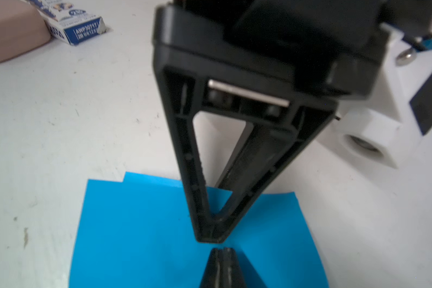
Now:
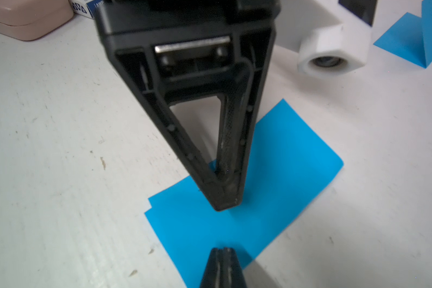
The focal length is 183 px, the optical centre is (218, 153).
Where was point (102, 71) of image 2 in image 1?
[62, 107]
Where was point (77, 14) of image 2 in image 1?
[55, 38]
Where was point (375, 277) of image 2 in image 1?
out of view
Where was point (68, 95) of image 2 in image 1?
[13, 135]
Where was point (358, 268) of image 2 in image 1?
out of view
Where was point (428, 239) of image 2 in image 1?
out of view
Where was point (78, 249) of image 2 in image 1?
out of view
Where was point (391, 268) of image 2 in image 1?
out of view
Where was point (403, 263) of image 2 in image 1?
out of view
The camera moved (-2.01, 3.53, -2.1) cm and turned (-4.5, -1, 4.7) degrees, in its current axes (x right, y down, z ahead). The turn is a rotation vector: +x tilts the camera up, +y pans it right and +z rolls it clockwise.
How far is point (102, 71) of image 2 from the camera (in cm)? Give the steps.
In image 1: (62, 107)
Lens distortion: small, but non-square pixels can throw off triangulation
Depth ≈ 17.2 cm
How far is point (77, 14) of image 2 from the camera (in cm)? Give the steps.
In image 1: (55, 38)
Lens distortion: small, but non-square pixels can throw off triangulation
Depth ≈ 22.3 cm
